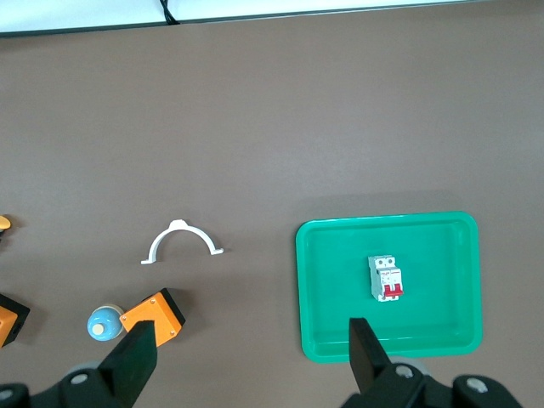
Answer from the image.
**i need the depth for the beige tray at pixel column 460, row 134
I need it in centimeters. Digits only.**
No beige tray in this image.

**Quick one: depth of the spot at pixel column 140, row 208? I need it in centimeters. Digits only.**
61.7

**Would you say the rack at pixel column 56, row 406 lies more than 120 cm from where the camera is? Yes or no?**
Rack not visible.

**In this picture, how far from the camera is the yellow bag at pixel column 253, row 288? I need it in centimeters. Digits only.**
No yellow bag in view.

